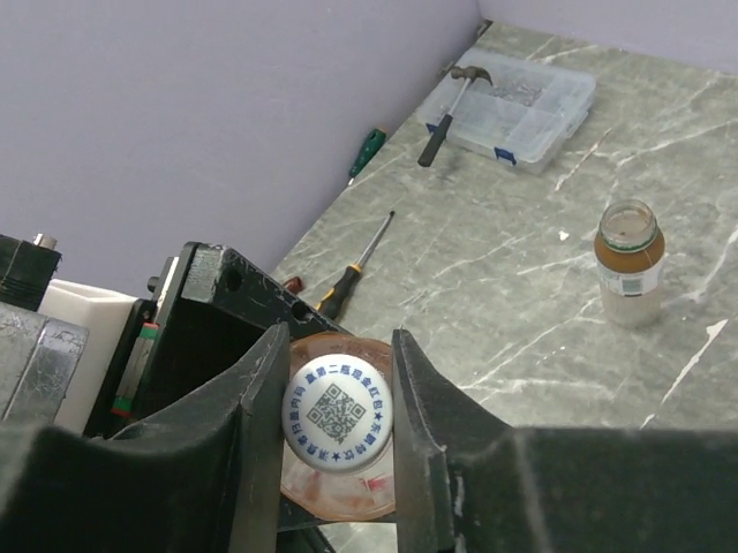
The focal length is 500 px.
the hammer near x=441, y=133 z distance from camera - 26.1 inches
the point at x=479, y=116 minus the point at x=137, y=130 depth - 3.8 inches
depth reading for the short bottle near x=630, y=263 - 15.7 inches
spatial distance the short bottle near x=630, y=263 to the hammer near x=441, y=133 - 13.3 inches
depth reading for the point at x=107, y=190 - 22.7 inches
